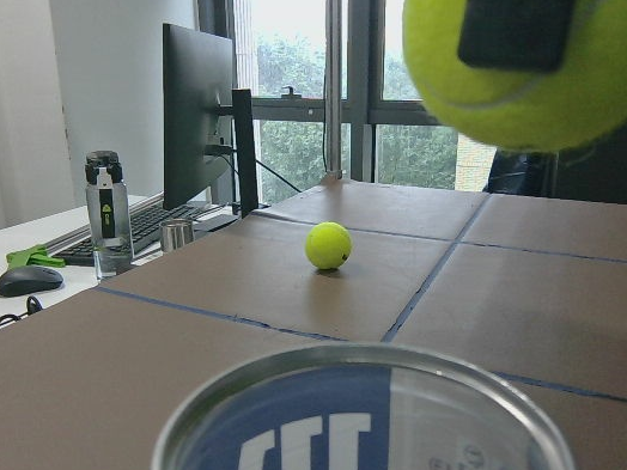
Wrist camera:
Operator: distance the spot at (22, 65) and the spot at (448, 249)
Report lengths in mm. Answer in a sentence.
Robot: The distance of the spot at (22, 65) from the spot at (448, 249) is about 2051 millimeters.
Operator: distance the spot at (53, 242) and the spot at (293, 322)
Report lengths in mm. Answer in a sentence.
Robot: The distance of the spot at (53, 242) from the spot at (293, 322) is about 804 millimeters.
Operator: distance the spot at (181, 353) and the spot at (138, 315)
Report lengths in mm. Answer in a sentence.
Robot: The distance of the spot at (181, 353) from the spot at (138, 315) is about 117 millimeters.
